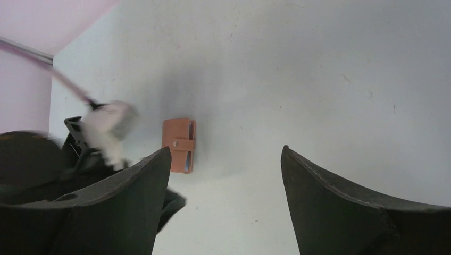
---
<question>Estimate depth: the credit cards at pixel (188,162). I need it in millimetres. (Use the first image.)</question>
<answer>430</answer>
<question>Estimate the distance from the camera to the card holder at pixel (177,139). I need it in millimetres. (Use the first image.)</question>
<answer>440</answer>
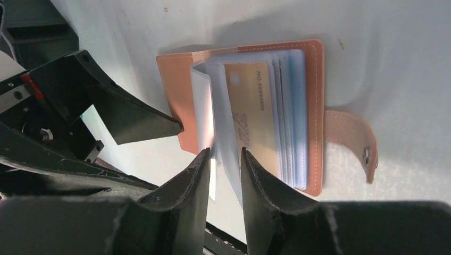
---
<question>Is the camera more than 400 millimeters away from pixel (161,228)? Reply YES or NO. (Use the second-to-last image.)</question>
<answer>NO.</answer>
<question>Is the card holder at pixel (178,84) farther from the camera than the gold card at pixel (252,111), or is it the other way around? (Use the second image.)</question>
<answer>card holder</answer>
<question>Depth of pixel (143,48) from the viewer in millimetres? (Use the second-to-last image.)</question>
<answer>587</answer>
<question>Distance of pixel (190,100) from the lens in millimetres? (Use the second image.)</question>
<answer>210</answer>
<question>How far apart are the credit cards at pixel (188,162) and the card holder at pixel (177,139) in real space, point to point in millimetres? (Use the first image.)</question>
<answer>48</answer>
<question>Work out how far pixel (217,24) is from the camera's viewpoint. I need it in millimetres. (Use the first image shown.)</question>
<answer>472</answer>
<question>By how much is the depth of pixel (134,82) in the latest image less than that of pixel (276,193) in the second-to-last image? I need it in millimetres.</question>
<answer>78</answer>
